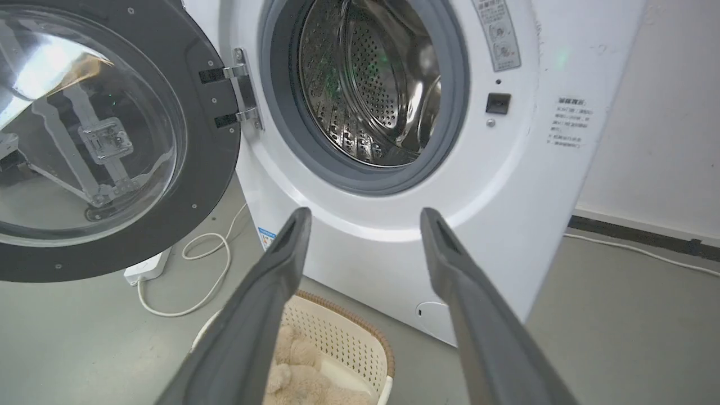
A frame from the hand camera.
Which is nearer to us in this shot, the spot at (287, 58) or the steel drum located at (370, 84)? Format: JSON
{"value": "spot at (287, 58)"}
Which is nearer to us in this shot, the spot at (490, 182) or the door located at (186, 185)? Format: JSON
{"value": "spot at (490, 182)"}
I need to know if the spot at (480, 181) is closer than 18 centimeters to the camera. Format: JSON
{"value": false}
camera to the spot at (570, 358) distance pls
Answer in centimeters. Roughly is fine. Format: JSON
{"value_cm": 52}
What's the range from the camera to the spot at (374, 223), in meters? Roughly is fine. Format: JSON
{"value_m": 0.49}
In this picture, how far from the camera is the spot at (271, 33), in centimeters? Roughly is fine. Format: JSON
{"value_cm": 41}
